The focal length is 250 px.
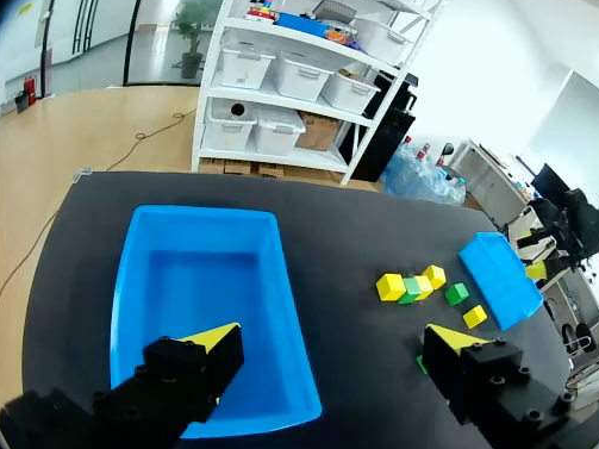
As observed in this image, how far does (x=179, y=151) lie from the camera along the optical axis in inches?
60.42

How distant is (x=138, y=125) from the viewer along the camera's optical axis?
1.603 metres

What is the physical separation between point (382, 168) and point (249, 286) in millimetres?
1885

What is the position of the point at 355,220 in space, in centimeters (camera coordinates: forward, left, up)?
(45.6, -10.3, 0.7)

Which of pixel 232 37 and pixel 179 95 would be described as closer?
pixel 232 37

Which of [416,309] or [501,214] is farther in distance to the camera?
[501,214]

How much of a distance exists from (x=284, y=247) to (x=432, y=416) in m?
0.324

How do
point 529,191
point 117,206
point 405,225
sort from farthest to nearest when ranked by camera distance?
point 529,191 > point 405,225 > point 117,206

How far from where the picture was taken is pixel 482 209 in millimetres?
2344

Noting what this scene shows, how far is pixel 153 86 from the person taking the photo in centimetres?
210.5

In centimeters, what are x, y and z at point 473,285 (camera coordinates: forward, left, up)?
(44.2, -37.8, -13.2)

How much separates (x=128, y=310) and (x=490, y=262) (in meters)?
0.607

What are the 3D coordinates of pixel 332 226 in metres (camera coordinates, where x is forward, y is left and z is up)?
(0.423, -0.056, -0.004)

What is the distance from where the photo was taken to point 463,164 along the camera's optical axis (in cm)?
246.8

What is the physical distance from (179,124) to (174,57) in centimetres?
86.2

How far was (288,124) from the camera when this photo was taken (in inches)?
58.06

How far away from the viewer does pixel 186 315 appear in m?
0.247

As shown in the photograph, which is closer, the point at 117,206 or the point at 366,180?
the point at 117,206

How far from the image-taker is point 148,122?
166.1 centimetres

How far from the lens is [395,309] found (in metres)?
0.342

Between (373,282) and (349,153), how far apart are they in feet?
5.559

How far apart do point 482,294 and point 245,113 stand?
4.847ft

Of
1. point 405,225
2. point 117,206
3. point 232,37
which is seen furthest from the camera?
point 232,37
